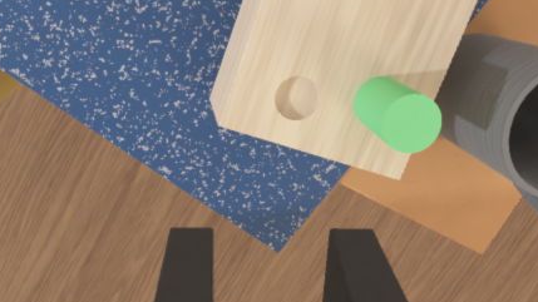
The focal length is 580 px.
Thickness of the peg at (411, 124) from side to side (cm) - 3cm
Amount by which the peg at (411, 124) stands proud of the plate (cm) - 4cm
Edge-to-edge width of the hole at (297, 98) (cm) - 2cm
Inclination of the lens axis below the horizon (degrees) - 69 degrees
